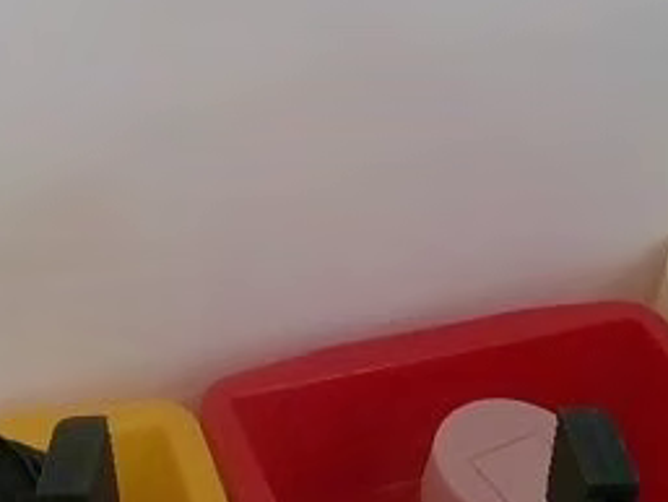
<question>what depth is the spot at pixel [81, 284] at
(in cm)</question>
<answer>29.2 centimetres.</answer>
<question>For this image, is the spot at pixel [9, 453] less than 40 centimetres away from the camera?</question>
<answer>Yes.</answer>
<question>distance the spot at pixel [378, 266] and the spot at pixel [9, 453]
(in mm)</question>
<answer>183 millimetres.</answer>
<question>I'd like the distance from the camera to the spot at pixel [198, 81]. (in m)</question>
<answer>0.273 metres.</answer>
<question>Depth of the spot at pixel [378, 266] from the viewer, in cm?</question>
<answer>34.9 centimetres.</answer>
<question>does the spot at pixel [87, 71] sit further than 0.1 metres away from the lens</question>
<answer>Yes.</answer>
